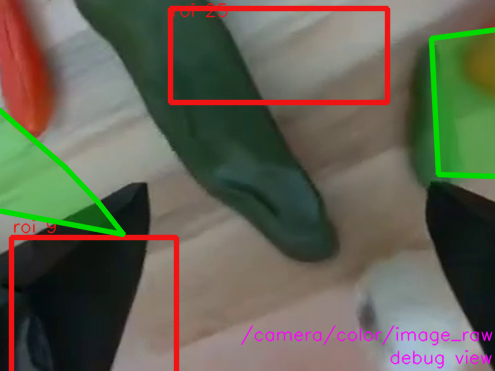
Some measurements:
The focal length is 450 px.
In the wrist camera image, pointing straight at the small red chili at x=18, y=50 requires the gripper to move up.
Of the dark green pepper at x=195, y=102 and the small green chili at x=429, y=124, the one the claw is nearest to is the dark green pepper.
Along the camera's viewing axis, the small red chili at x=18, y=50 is 15.0 centimetres out.
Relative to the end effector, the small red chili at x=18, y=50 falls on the left.
